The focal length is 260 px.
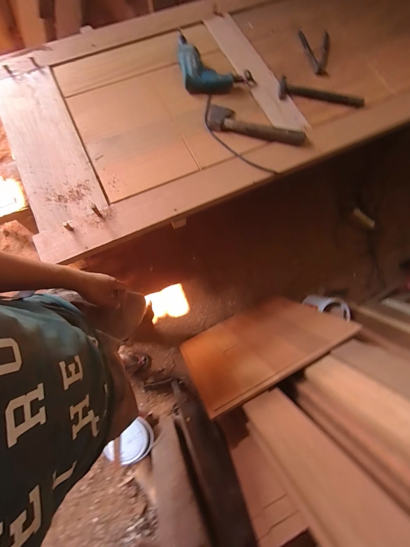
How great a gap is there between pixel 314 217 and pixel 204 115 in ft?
3.405

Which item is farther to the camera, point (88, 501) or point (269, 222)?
point (269, 222)

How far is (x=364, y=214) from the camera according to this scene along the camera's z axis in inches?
63.43

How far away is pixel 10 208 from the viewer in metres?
0.812

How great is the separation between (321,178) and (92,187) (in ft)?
4.347

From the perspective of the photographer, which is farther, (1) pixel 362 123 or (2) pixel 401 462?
(1) pixel 362 123

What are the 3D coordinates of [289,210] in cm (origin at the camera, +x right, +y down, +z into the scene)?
(52.6, -39.1, 160.7)

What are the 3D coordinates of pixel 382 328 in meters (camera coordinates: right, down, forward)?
(0.870, 0.267, 1.269)

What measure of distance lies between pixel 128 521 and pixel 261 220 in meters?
1.692

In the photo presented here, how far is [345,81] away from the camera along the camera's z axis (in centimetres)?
92.1

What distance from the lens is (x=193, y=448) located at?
92.1cm

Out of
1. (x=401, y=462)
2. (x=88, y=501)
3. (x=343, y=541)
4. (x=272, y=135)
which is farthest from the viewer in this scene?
(x=88, y=501)

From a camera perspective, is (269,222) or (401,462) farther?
(269,222)

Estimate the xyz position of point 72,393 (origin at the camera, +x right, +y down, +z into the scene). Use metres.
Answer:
(-0.171, 0.156, 0.337)

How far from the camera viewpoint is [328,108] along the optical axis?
879 mm

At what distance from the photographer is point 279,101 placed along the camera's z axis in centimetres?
88.2

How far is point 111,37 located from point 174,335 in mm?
1302

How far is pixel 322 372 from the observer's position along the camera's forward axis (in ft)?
2.831

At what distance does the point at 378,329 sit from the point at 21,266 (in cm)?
145.2

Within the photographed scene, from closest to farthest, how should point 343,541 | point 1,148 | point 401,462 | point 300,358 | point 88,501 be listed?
point 343,541 < point 401,462 < point 300,358 < point 88,501 < point 1,148

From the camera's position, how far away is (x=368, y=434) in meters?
0.642

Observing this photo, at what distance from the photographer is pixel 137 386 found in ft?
4.361

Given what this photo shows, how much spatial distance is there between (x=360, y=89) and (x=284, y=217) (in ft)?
2.536
